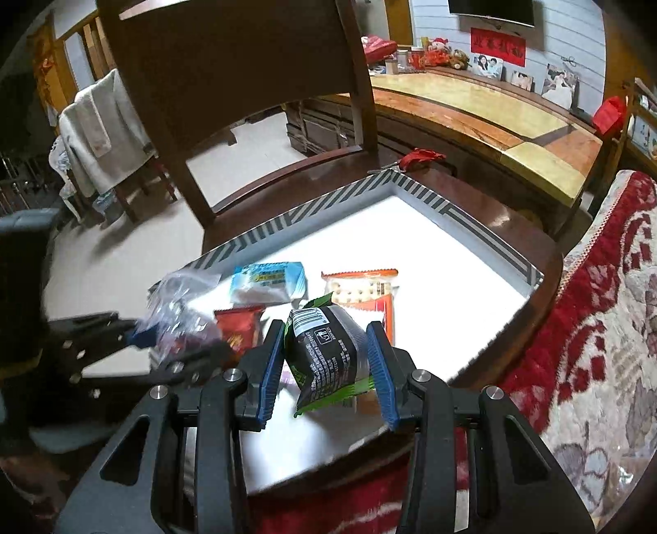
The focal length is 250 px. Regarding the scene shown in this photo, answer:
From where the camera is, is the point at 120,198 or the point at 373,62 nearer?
the point at 373,62

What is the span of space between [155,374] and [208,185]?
58.81 inches

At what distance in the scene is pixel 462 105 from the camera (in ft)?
1.717

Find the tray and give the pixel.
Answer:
(463, 221)

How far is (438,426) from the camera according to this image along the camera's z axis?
0.054 meters

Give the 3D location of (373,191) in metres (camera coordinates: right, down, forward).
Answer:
(0.061, -0.097, 0.304)

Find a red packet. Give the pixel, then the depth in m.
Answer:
(242, 326), 0.193 m

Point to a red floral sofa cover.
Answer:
[596, 328]

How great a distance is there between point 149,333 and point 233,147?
6.287ft

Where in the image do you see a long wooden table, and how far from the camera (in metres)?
(485, 110), 0.497 metres

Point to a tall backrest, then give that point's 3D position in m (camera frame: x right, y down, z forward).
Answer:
(230,70), at (-0.128, -0.267, 0.245)

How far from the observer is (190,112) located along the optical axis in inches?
10.00

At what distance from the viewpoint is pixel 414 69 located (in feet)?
3.182

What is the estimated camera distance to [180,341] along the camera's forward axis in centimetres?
13.1

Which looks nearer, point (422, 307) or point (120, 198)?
point (422, 307)

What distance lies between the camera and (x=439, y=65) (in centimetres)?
138.2

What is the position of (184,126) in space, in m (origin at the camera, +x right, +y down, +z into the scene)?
(-0.188, -0.190, 0.261)

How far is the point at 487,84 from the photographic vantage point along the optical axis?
873 mm

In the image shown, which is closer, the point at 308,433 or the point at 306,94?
the point at 308,433

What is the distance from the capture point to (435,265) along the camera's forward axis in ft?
0.759

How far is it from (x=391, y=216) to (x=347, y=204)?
0.055m

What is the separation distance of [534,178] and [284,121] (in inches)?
79.63
